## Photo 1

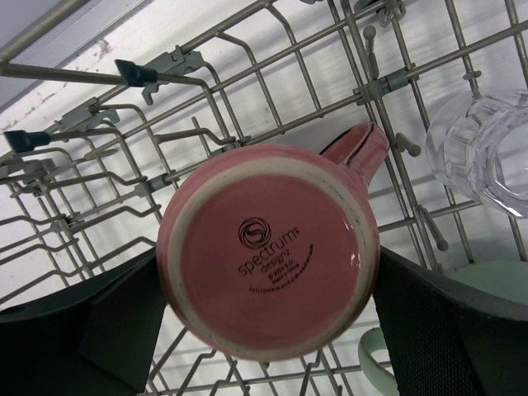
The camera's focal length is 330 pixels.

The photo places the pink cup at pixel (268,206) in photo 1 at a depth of 118 mm.
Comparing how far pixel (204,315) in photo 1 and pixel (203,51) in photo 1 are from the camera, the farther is pixel (203,51) in photo 1.
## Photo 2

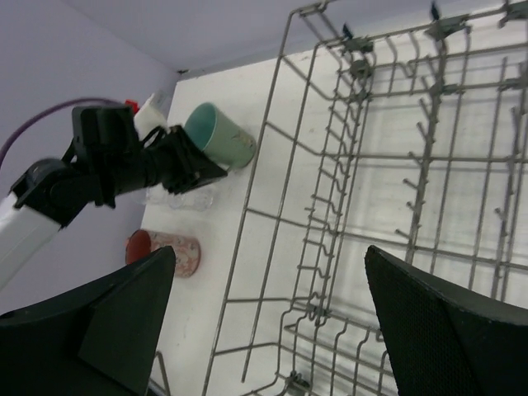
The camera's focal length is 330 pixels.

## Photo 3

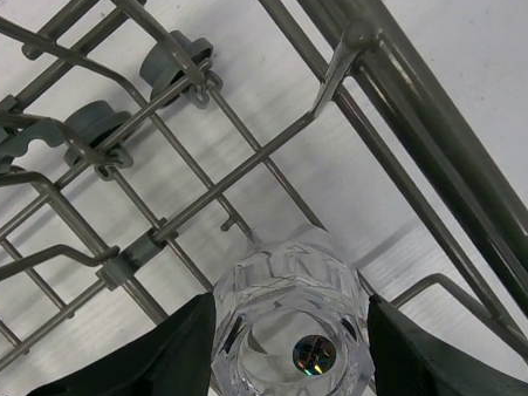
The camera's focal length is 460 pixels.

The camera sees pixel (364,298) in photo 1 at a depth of 122 mm.
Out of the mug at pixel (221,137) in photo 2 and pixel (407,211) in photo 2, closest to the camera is pixel (407,211) in photo 2.
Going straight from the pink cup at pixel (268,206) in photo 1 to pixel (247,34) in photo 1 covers 182 mm.
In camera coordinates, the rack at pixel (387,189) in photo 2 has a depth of 452 mm.
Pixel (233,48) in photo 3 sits 226 mm from the camera.
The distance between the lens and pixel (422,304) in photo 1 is 74 mm.
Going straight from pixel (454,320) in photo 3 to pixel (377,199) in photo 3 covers 76 mm.
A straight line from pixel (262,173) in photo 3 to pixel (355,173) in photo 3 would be 46 mm long.
